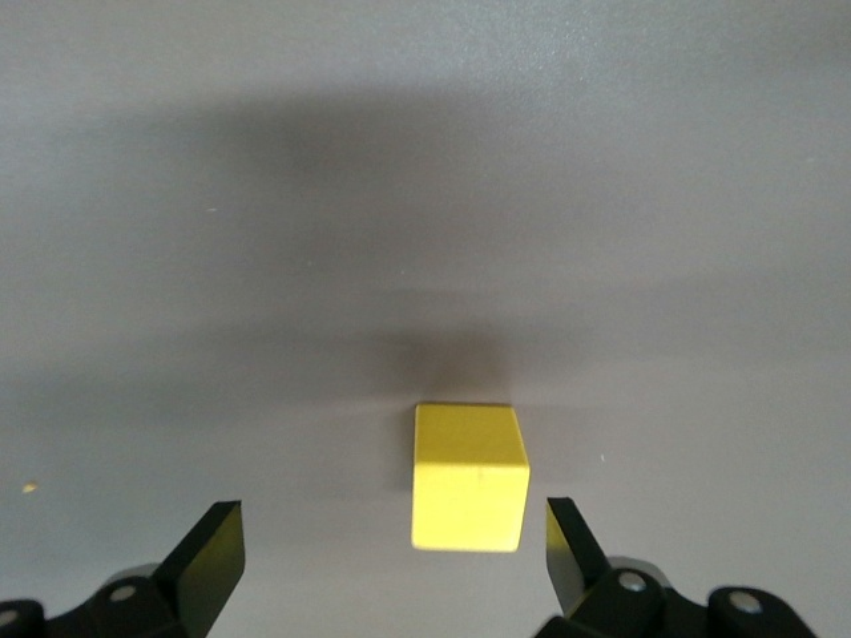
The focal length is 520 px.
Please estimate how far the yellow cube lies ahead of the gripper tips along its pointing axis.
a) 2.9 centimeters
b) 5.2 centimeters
b
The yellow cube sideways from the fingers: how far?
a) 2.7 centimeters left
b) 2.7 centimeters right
b
